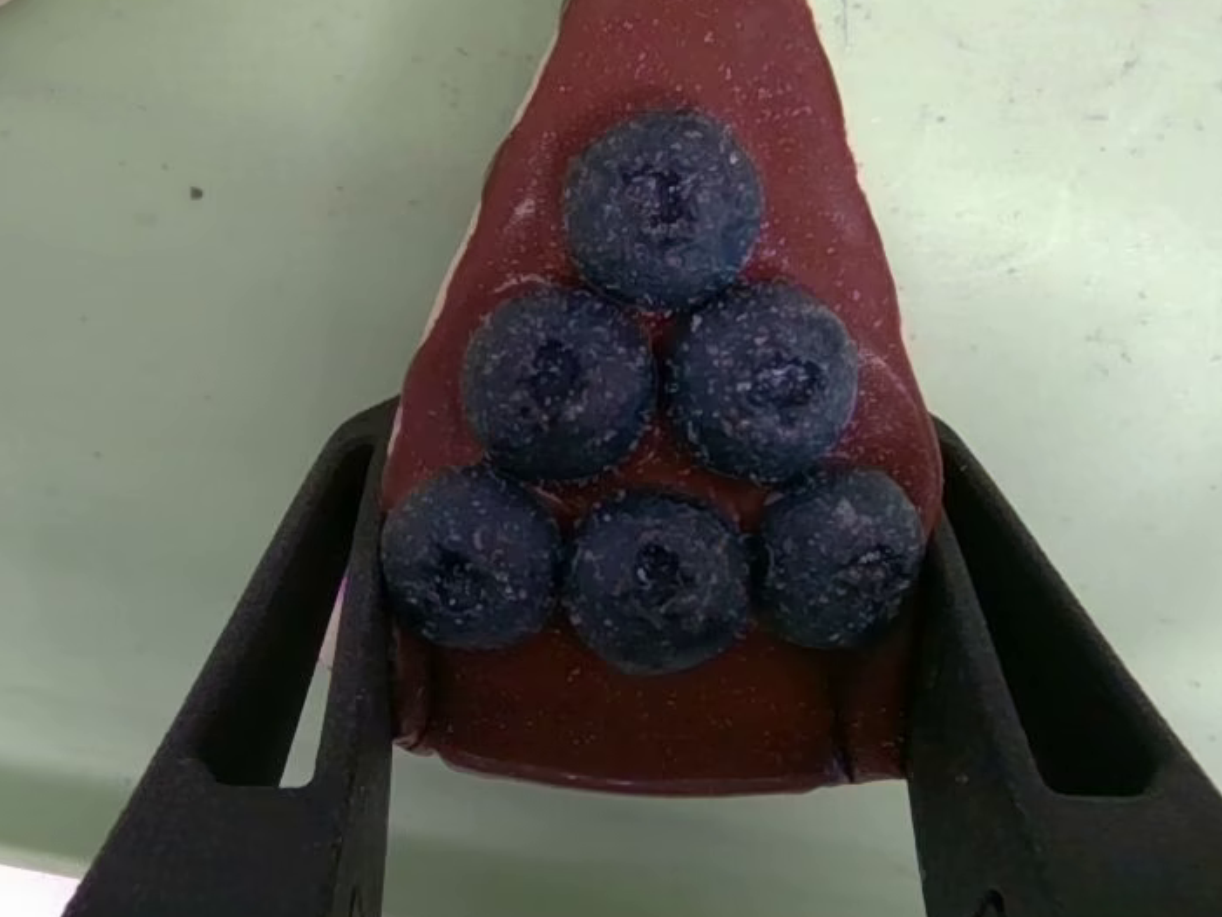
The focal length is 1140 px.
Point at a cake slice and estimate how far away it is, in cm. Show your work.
Pixel: (658, 494)
Endpoints: (431, 323), (898, 323)
Size in pixels = 898 - 431 = 467 px
True size ~ 4.2 cm
Depth = focal length * true size / size in pixels = 1140 * 4.2 / 467 = 10.3 cm
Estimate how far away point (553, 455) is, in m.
0.10
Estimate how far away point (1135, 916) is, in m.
0.07
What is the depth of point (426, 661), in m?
0.11
